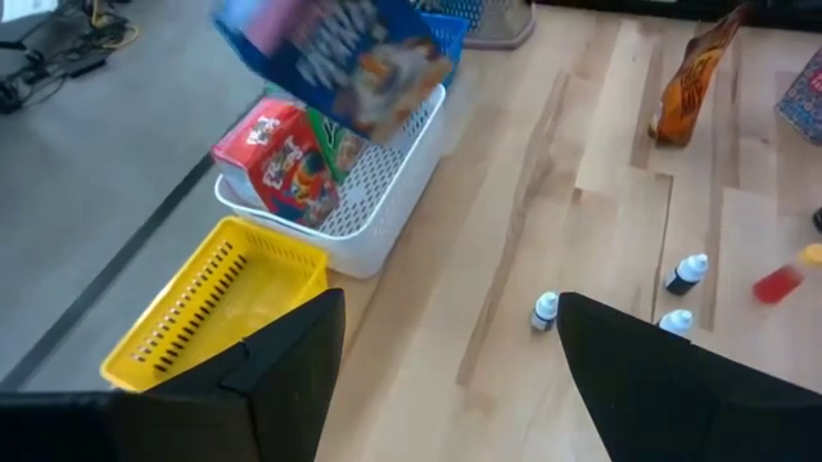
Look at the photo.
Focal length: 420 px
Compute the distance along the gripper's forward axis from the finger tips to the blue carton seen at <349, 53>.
138 mm.
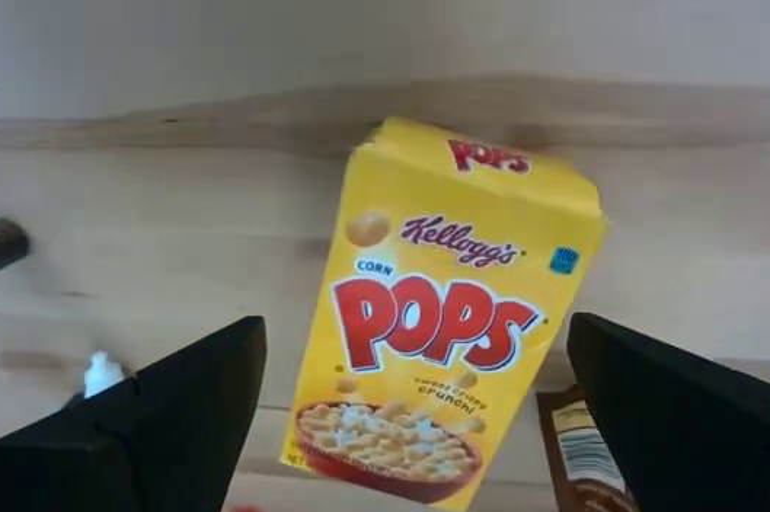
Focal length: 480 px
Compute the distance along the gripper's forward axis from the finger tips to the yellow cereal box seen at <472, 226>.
31 mm.
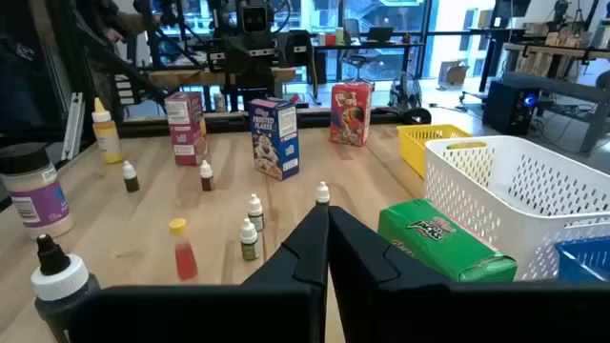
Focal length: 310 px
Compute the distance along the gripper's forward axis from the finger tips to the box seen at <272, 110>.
372 mm.
